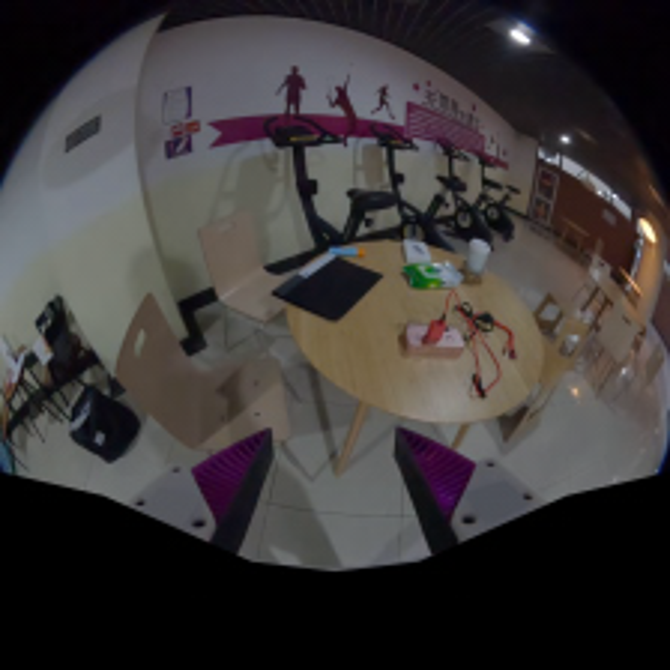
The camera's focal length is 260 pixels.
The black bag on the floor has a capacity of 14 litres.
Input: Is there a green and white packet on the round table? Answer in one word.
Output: Yes
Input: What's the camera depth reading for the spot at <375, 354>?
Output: Approximately 63.7 cm.
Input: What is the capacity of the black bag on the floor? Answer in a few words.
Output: 14 litres
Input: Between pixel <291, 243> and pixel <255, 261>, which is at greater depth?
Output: Pixel <291, 243>.
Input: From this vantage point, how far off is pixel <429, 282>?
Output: Approximately 85.2 cm.
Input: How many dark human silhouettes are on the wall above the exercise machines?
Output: There are three silhouettes on the wall.
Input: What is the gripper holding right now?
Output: The gripper isn't holding anything.
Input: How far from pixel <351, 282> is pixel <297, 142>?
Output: Approximately 121.7 cm.
